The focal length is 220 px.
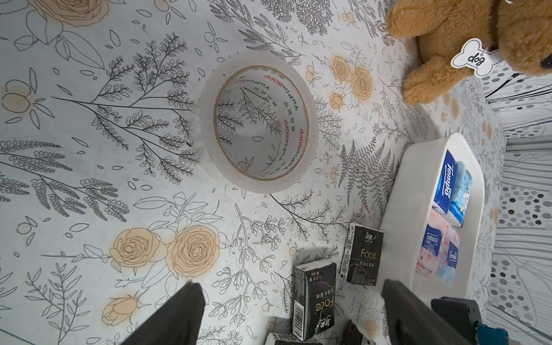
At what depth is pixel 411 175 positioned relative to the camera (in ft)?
0.961

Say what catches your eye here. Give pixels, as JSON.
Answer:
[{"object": "clear tape roll", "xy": [209, 125]}]

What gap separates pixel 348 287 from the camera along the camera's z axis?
27.7 cm

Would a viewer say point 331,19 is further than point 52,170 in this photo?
Yes

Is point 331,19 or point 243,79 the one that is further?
point 331,19

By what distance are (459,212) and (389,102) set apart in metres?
0.180

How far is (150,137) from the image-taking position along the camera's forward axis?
0.542 feet

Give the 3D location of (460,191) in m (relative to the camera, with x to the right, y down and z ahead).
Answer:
(0.260, 0.026, 0.293)

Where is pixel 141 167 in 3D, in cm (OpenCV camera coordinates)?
(-9.6, -0.4, 16.3)

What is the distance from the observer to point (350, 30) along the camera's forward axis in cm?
26.7

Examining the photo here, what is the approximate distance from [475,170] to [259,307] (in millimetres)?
375

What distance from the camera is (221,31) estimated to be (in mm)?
188

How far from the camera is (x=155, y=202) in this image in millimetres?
168

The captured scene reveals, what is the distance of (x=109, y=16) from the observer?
0.151 meters

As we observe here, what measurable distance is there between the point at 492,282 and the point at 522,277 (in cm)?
6.7

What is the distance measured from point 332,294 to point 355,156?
0.155 meters

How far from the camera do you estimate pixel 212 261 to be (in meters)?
0.190
